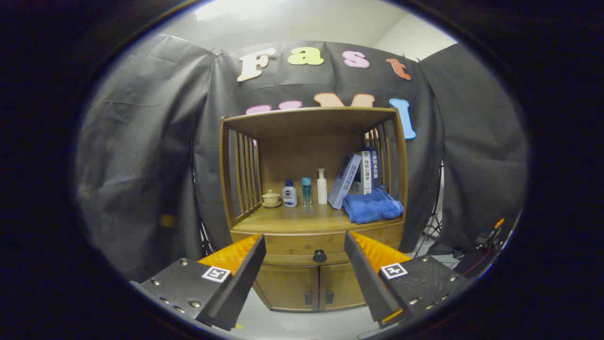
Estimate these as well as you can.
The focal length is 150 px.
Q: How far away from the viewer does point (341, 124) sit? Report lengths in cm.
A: 64.2 centimetres
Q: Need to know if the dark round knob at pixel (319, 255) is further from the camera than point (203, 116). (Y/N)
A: N
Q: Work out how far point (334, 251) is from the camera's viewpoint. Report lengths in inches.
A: 17.0 inches
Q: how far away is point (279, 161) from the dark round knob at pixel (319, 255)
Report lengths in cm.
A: 61.3 centimetres
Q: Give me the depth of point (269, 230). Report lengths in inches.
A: 18.1 inches
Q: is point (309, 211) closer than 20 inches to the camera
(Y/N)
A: N
